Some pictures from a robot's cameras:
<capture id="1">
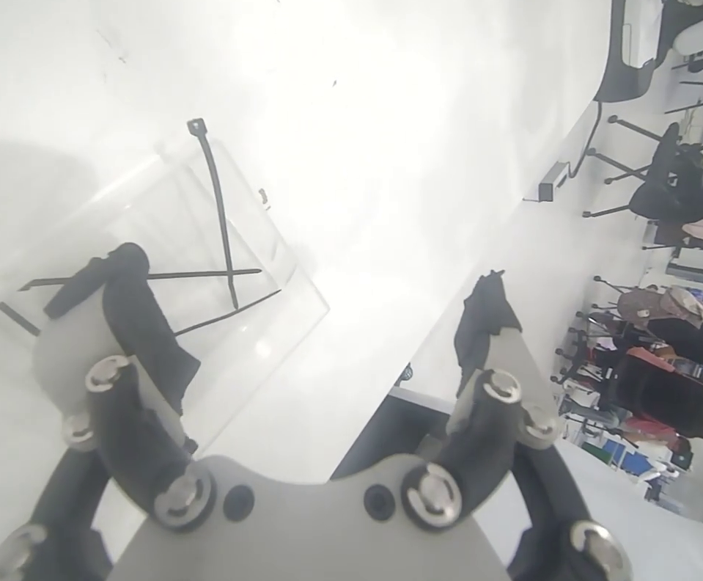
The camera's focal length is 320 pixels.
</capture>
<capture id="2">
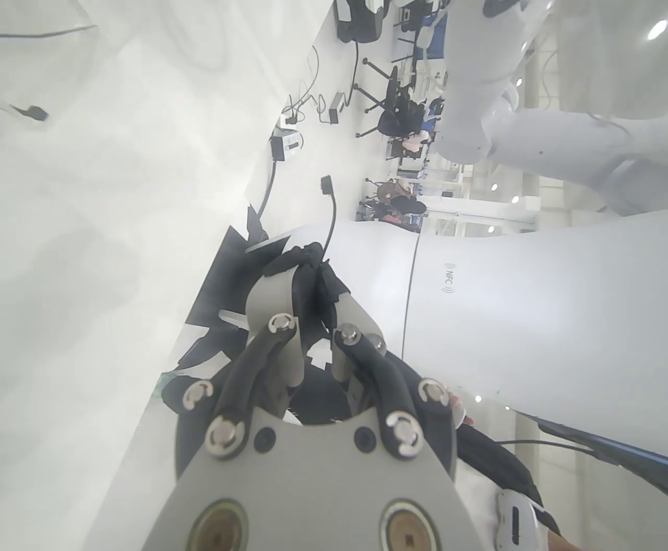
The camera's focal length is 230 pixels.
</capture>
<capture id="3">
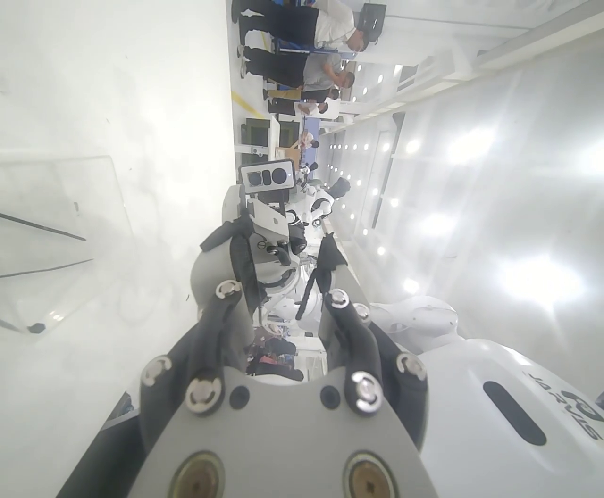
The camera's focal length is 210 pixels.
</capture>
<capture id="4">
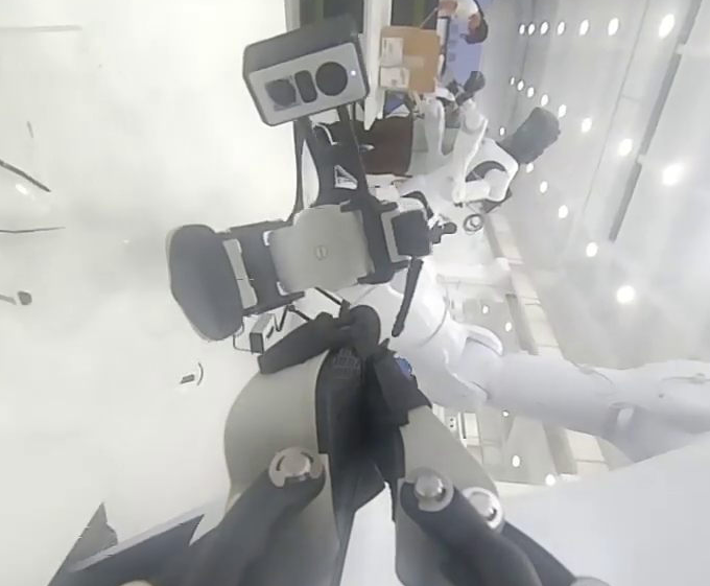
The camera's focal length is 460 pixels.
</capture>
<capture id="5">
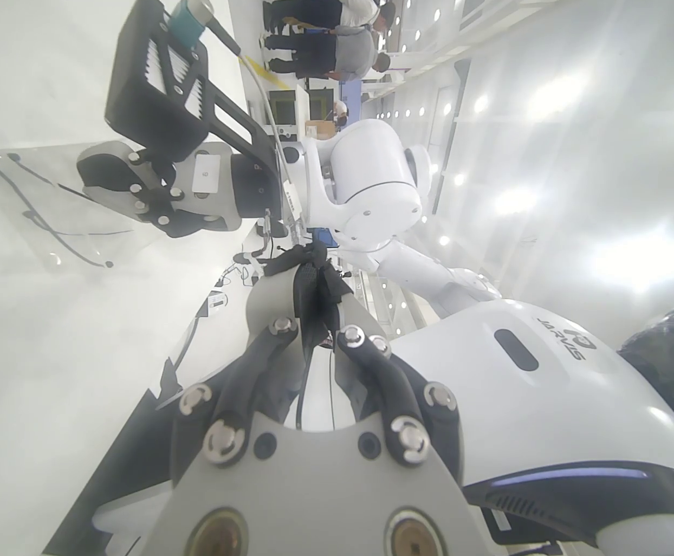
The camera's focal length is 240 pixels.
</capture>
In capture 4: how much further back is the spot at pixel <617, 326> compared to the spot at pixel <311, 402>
5.380 m

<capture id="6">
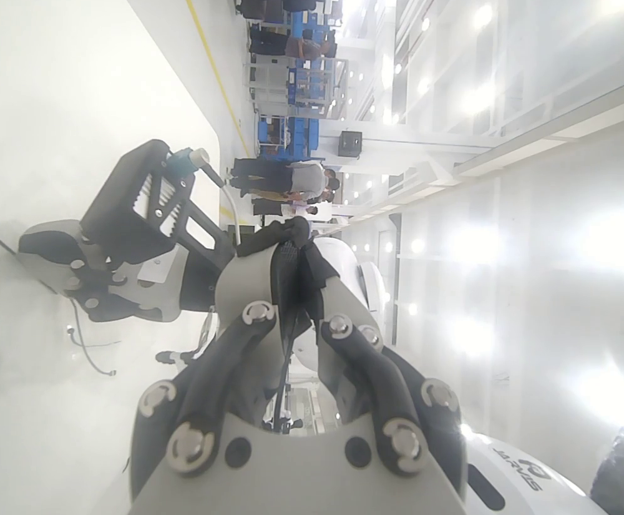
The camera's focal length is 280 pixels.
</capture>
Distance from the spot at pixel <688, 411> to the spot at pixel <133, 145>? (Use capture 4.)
0.569 m

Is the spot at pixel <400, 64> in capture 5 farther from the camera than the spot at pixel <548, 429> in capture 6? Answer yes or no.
Yes

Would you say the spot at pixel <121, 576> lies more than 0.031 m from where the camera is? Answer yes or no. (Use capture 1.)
Yes

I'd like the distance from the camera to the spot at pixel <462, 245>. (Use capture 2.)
0.302 m

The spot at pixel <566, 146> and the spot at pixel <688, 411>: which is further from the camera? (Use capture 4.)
The spot at pixel <566, 146>

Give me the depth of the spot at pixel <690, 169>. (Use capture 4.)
4.908 m

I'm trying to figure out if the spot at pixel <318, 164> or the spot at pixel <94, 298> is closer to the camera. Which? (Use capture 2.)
The spot at pixel <94, 298>

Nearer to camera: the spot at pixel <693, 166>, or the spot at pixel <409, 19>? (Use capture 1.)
The spot at pixel <409, 19>

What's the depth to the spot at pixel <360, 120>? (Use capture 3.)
6.253 m

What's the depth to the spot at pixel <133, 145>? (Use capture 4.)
0.342 m

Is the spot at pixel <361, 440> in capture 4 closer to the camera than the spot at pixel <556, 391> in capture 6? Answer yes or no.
Yes

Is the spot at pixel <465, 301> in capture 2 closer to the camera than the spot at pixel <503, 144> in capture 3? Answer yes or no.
Yes

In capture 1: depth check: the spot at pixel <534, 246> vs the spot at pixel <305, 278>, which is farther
The spot at pixel <534, 246>

